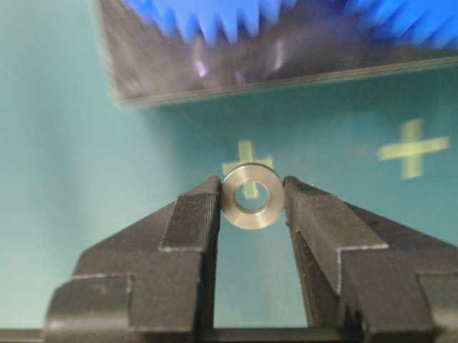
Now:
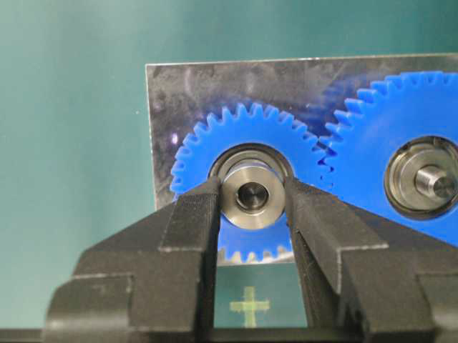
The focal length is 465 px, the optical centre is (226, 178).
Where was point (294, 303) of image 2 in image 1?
[301, 160]
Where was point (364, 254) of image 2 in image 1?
on the gripper
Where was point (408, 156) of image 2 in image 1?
out of view
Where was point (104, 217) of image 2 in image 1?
[57, 68]
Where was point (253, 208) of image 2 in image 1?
moved
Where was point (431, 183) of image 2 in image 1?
out of view
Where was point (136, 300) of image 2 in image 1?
on the gripper
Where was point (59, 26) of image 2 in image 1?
out of view
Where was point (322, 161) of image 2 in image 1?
out of view
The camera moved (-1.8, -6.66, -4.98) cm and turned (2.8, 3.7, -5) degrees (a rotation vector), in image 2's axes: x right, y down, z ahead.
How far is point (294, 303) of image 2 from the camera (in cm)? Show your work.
Match in image 1: (301, 160)
Lens distortion: small
Corrected for the turn = (301, 160) rotated by (-2.8, -3.7, 5) degrees = (271, 188)
Shift in y = 188 - 303 = -115 px
Pixels from centre = 188 - 178 = 10 px
Depth = (focal length * move down - pixels from centre * move ahead) / shift = (465 * (-6.66) - 10 * (-4.98)) / (-115) = (-3096.9 - (-49.8)) / (-115) = -3047.1 / (-115) = 26.5 cm
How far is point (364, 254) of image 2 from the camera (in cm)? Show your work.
Match in image 1: it moves with the camera, so can't triangulate
Depth by eye ~ 8.9 cm
